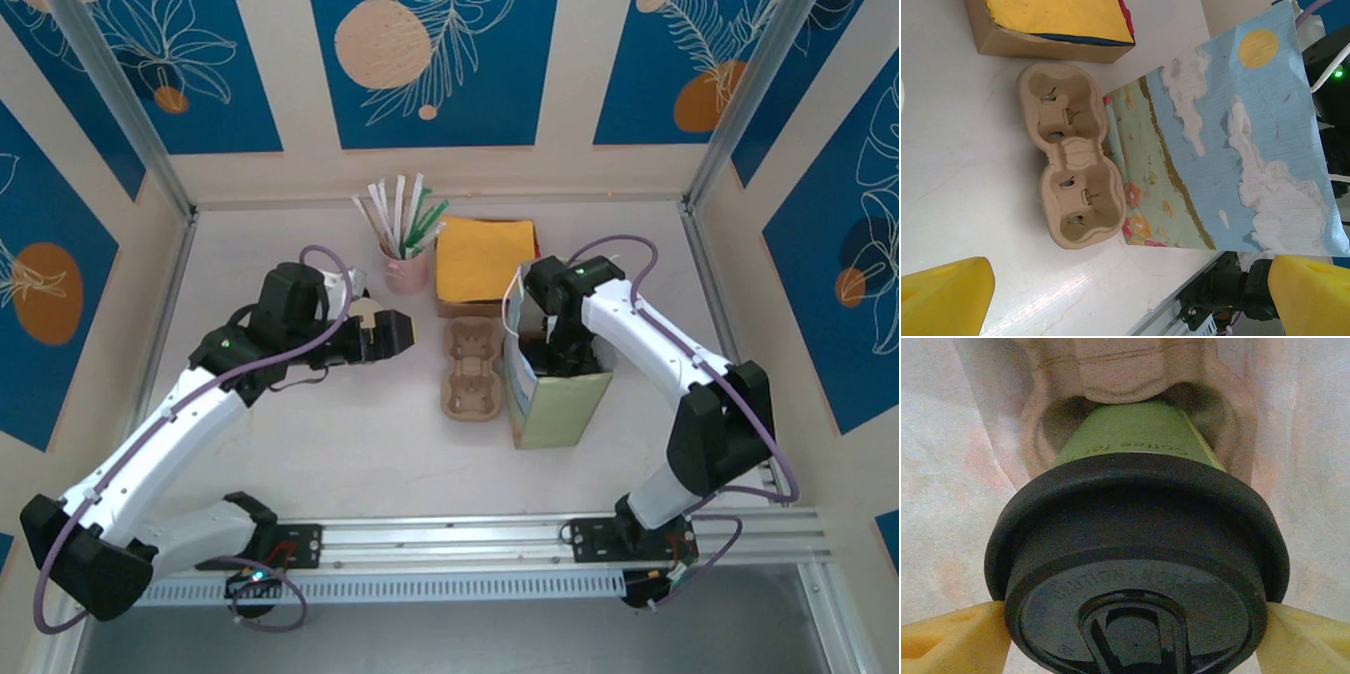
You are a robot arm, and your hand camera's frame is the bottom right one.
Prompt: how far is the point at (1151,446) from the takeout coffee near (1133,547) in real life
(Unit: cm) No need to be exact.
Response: About 4 cm, straight-line.

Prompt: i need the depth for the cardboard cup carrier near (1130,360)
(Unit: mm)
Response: 122 mm.

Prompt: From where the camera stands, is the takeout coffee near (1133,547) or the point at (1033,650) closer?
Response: I'd say the takeout coffee near (1133,547).

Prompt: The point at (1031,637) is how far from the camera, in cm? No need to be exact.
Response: Its depth is about 9 cm.

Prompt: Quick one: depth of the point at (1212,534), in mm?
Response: Roughly 74 mm.

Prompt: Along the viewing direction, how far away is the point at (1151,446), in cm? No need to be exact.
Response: It's about 10 cm away.

